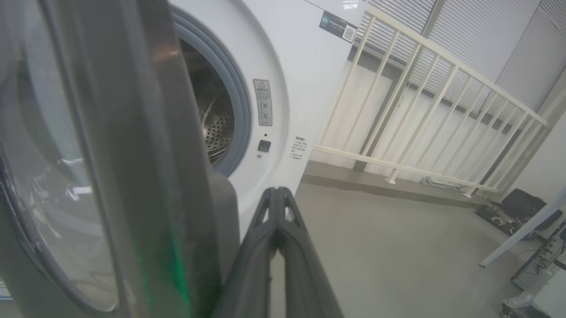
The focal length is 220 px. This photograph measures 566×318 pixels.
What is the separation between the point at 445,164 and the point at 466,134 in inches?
11.89

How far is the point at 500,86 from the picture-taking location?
1.716 meters

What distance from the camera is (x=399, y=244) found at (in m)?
1.121

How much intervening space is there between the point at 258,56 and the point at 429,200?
2007mm

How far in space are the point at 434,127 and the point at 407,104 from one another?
0.329 meters

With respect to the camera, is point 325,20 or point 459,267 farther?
point 459,267

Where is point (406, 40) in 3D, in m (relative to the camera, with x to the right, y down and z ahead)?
(0.760, -0.811, 1.310)

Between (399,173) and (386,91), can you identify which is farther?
(399,173)

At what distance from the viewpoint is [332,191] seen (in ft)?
4.778

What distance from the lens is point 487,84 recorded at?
1565 mm

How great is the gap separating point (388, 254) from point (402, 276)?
0.390 ft

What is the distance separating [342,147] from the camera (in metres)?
1.612

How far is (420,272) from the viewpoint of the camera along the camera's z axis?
97.6 cm

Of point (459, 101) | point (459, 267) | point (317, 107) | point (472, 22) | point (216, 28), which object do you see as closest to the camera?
point (216, 28)

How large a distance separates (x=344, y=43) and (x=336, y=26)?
0.094ft

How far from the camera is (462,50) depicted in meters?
1.468

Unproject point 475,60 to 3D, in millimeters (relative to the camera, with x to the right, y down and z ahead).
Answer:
(1408, -823, 1531)

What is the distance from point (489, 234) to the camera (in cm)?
165.7

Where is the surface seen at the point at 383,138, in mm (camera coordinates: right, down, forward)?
(785, -257, 1707)

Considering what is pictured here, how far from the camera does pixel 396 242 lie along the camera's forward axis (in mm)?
1133

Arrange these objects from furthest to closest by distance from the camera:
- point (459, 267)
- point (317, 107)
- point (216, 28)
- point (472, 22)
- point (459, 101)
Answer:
1. point (459, 101)
2. point (472, 22)
3. point (459, 267)
4. point (317, 107)
5. point (216, 28)

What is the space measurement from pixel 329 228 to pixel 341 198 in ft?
1.251

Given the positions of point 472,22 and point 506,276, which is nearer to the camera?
point 506,276
